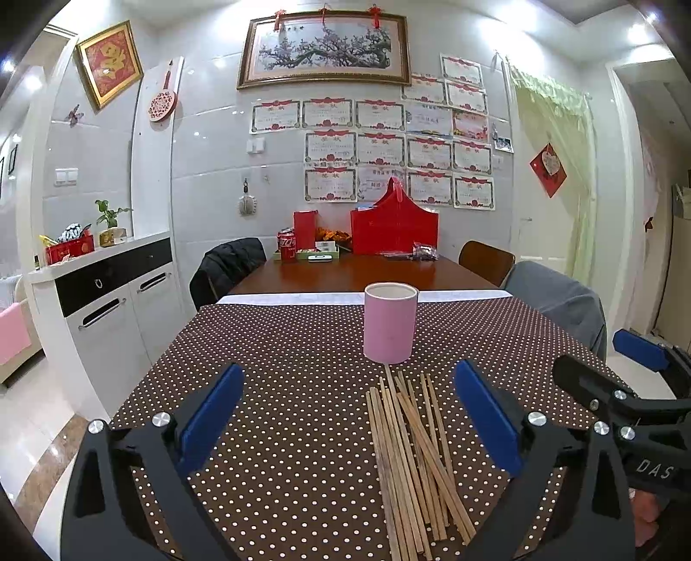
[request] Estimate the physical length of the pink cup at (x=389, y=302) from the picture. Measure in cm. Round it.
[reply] close to 13 cm
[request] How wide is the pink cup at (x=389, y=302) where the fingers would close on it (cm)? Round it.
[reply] roughly 8 cm
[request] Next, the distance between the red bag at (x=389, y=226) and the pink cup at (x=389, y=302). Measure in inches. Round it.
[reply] I get 35 in.
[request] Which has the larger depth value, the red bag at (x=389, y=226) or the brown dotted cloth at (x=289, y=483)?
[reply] The red bag is deeper.
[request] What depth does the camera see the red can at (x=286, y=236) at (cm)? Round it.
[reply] That's 107 cm.
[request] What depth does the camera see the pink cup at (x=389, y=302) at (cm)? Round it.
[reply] Looks like 37 cm.
